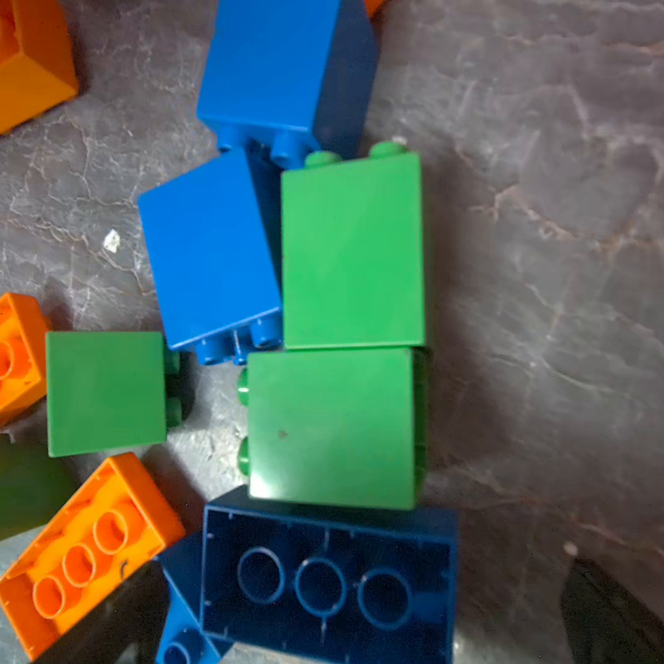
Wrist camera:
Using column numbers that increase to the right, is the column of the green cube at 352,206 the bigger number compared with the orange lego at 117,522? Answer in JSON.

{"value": "yes"}

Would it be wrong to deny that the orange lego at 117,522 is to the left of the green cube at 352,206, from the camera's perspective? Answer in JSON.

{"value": "yes"}

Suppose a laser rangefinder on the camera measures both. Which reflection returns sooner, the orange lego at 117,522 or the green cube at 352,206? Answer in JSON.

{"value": "the green cube"}

